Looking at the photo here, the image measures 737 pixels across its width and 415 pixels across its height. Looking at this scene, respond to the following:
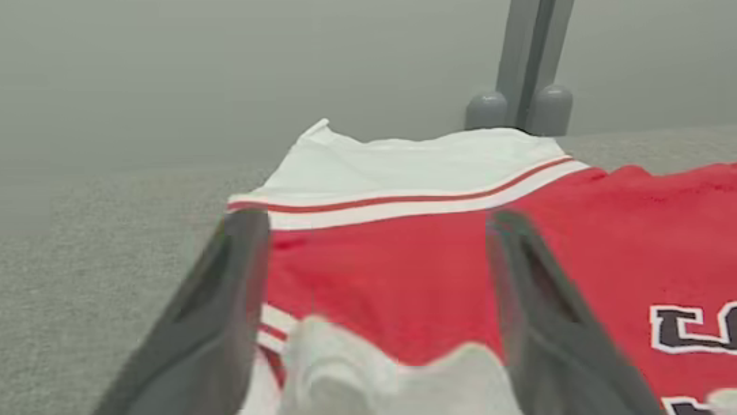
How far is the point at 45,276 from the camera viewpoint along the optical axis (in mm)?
254

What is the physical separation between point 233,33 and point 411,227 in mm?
358

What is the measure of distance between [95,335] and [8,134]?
1.450 feet

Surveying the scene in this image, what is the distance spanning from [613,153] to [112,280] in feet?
0.82

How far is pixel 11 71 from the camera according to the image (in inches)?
21.98

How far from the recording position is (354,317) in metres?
0.23

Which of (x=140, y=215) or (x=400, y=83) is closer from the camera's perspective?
(x=140, y=215)

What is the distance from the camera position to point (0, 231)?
279mm

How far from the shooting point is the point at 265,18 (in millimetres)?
561

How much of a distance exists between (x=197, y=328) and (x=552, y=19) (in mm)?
594

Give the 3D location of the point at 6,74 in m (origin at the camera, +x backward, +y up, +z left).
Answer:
(-0.559, 0.111, 0.300)

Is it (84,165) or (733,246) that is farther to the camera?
(84,165)

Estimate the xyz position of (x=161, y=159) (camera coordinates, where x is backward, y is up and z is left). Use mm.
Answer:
(-633, 45, 194)

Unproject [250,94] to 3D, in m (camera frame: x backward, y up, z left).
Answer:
(-0.604, 0.102, 0.106)

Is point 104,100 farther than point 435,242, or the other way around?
point 104,100

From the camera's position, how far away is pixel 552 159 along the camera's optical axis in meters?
0.31

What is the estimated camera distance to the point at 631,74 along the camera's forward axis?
665mm

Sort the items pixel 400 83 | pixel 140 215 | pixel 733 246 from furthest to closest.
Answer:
1. pixel 400 83
2. pixel 140 215
3. pixel 733 246

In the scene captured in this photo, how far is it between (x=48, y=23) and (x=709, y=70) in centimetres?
62.6

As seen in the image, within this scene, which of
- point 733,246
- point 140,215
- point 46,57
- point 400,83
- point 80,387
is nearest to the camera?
point 80,387

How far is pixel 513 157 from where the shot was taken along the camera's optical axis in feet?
1.06

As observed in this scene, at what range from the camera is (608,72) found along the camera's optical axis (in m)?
0.66

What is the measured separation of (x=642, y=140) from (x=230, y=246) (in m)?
0.32
